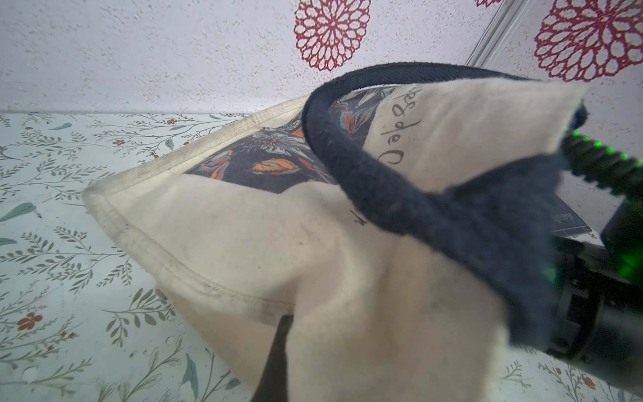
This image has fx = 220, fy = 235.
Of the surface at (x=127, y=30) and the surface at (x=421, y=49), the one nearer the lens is the surface at (x=127, y=30).
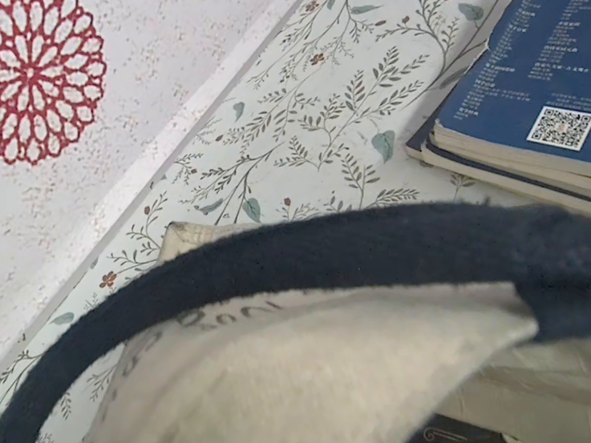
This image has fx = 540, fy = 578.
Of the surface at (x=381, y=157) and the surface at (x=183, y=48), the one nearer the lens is the surface at (x=381, y=157).
